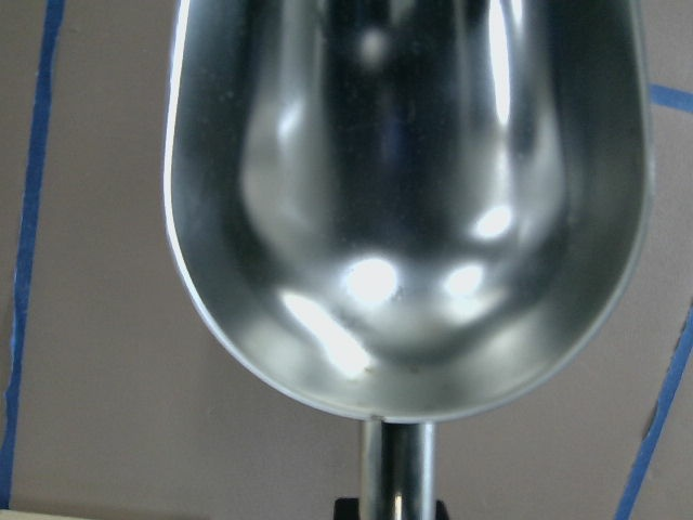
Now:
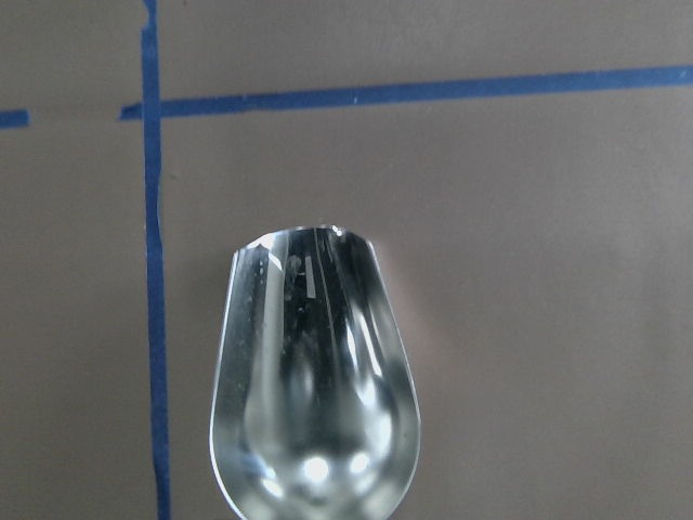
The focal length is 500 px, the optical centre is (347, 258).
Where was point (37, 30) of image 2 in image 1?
out of view
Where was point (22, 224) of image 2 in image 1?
out of view
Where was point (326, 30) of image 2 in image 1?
out of view
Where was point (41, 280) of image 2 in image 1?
out of view
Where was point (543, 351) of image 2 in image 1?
hidden
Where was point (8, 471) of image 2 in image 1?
out of view
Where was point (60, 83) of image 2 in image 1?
out of view
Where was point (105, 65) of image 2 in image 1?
out of view
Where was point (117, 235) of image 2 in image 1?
out of view
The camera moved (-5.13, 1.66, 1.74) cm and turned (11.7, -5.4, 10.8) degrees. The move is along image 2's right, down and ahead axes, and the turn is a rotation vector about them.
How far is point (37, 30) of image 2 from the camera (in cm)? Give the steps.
Match in image 1: out of view, so can't triangulate
Depth ~ 28.5 cm
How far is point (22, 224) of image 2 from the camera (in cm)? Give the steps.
Match in image 1: out of view, so can't triangulate
Depth ~ 28.5 cm
